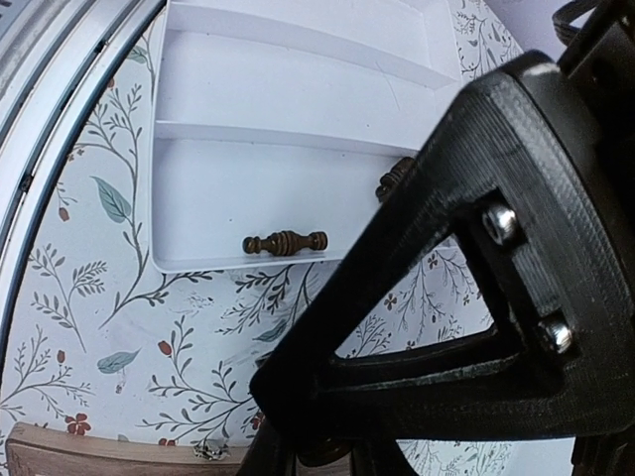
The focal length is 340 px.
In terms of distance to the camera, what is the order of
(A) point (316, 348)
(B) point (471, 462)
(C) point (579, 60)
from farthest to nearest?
(B) point (471, 462) > (A) point (316, 348) > (C) point (579, 60)

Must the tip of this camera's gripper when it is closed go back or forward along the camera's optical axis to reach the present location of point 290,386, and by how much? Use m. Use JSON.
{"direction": "back", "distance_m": 0.024}

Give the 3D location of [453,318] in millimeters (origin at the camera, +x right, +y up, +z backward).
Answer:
(142, -88, -331)

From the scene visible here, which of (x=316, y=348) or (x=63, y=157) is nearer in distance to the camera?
(x=316, y=348)

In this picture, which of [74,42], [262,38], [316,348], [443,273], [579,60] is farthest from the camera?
[443,273]

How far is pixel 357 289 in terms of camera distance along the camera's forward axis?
0.06m

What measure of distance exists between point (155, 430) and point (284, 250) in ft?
0.51

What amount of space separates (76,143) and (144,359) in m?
0.14

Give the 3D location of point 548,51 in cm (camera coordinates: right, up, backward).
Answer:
(43.9, 35.4, -47.9)

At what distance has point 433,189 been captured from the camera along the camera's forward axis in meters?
0.05

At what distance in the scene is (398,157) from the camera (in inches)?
10.91

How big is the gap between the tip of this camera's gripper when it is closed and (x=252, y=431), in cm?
16.6

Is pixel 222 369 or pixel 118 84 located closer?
pixel 118 84

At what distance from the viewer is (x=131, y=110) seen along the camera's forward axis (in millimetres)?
180

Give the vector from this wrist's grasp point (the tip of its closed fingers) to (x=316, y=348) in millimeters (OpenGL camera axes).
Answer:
(-2, 29, 27)

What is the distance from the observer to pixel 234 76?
0.21 metres

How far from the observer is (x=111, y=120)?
173 millimetres

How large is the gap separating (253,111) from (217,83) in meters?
0.03

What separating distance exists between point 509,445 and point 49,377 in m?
0.63

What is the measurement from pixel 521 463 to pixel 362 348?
512mm

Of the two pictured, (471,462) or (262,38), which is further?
(471,462)

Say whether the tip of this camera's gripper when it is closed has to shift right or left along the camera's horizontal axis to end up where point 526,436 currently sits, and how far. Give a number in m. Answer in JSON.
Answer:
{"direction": "right", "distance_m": 0.037}

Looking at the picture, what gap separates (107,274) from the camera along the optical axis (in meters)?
0.17

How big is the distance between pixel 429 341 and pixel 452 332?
0.04m

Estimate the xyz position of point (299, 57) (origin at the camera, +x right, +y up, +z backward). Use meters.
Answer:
(-0.015, 0.137, -0.235)

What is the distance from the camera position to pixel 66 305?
0.16 meters

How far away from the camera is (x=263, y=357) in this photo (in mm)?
226
